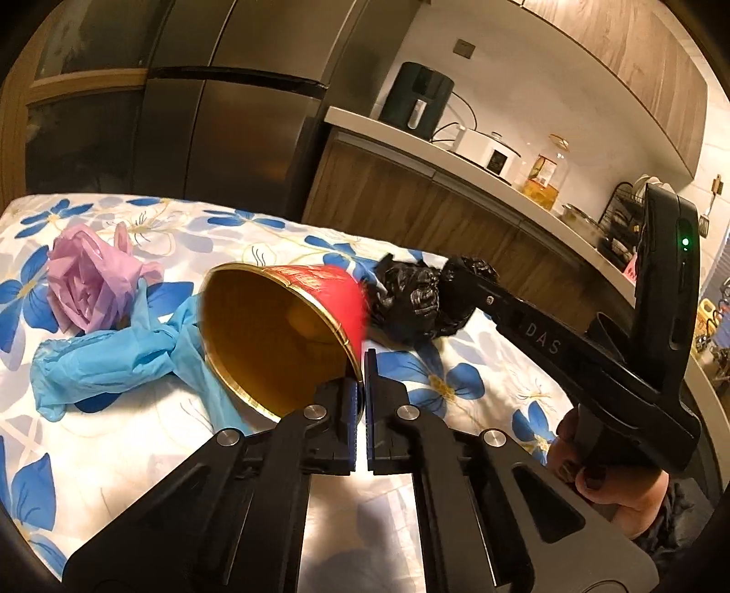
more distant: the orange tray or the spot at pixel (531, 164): not in frame
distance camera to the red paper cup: 15.2 centimeters
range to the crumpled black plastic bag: 18.0 centimeters
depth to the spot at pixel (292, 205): 77.8 centimeters
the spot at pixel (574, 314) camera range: 75.2 centimeters
